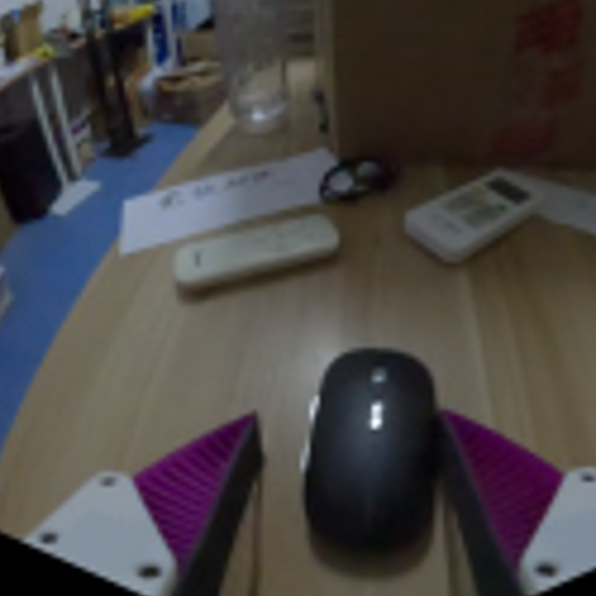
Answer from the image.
- the depth at the surface at (178, 145)? Measure in cm.
= 219.0
- the depth at the surface at (159, 150)? Measure in cm.
= 217.5
- the depth at the surface at (112, 565)? Measure in cm.
= 7.2
- the depth at the surface at (274, 202)? Measure in cm.
= 35.5
